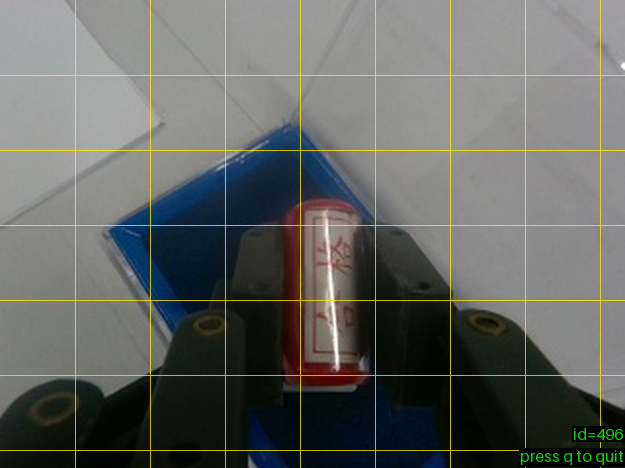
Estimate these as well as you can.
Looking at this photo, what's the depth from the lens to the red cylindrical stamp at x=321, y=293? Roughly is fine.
94 mm
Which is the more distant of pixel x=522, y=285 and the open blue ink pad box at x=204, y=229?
pixel x=522, y=285
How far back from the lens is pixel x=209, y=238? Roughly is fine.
151 mm
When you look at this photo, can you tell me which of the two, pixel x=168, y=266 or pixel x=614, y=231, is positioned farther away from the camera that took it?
pixel x=614, y=231
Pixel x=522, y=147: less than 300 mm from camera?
yes
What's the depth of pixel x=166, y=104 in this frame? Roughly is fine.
184 mm
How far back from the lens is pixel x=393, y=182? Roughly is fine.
184 mm
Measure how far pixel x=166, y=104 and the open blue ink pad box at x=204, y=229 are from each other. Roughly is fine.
69 mm
